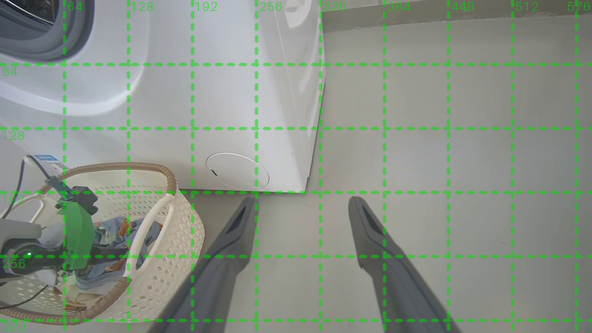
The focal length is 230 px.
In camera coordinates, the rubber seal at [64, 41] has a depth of 23.6 cm.
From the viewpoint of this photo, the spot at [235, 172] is 35.7 cm away.
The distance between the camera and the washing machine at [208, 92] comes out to 24.2 cm.
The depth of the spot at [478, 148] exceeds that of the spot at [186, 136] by 7.9 cm.
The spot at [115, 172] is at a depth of 36.3 cm.
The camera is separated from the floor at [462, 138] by 40.2 cm.
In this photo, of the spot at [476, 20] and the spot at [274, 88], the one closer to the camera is the spot at [274, 88].
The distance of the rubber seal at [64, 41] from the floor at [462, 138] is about 58.6 cm.
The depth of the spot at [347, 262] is 31.5 cm.
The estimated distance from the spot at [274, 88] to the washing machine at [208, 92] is 7.4 cm.
